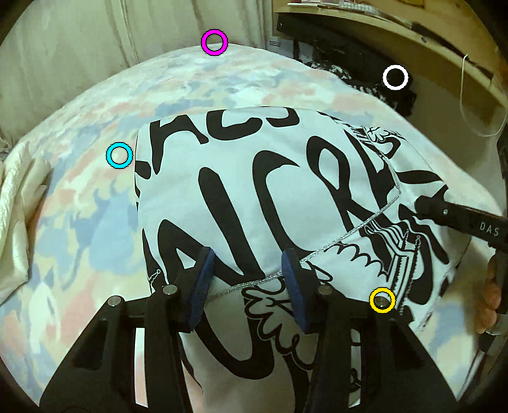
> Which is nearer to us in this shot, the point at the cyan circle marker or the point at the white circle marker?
Between the point at the white circle marker and the point at the cyan circle marker, the nearer to the camera turns out to be the point at the cyan circle marker.
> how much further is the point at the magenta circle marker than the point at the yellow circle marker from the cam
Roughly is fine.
With the point at the yellow circle marker set to zero depth, the point at the magenta circle marker sits at 36 in.
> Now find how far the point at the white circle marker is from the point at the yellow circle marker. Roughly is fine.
In the real scene, the point at the yellow circle marker and the point at the white circle marker are separated by 42 in, point to point.
